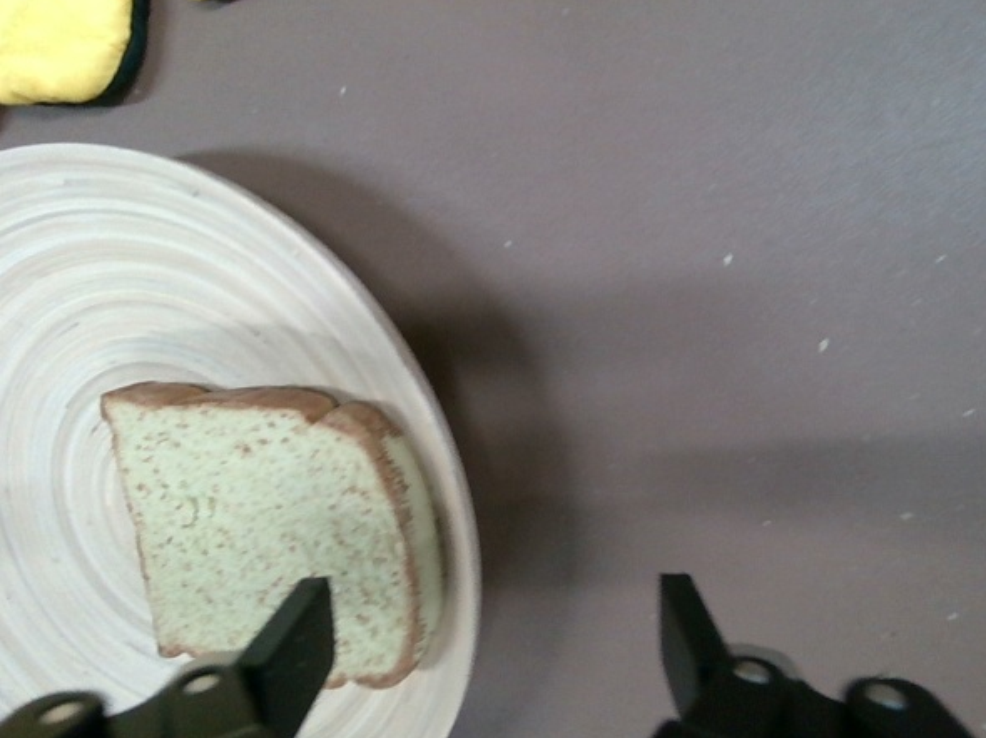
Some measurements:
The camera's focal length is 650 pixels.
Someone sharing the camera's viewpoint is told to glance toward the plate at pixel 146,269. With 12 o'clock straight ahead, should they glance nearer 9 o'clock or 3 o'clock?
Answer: 9 o'clock
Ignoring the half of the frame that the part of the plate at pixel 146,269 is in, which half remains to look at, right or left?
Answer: right
